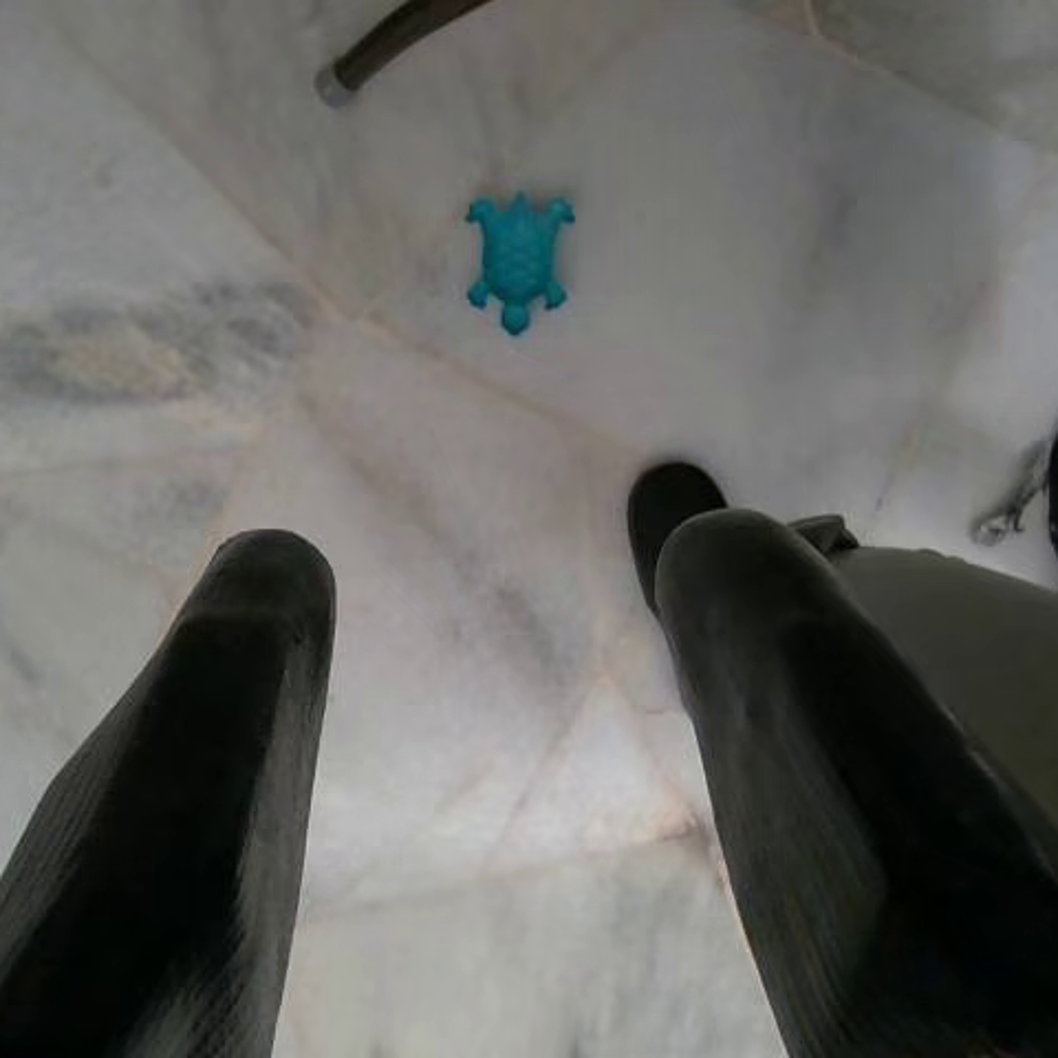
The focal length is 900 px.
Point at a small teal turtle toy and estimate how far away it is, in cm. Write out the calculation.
Pixel: (519, 258)
Opposite edges: (520, 192), (520, 333)
Span in the image = 333 − 192 = 141 px
Physical span ≈ 9.2 cm
Distance = focal length × physical span / span in the image = 900 × 9.2 / 141 = 58.7 cm
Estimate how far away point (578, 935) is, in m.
0.671
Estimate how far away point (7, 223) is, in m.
0.669
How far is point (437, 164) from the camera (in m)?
0.612
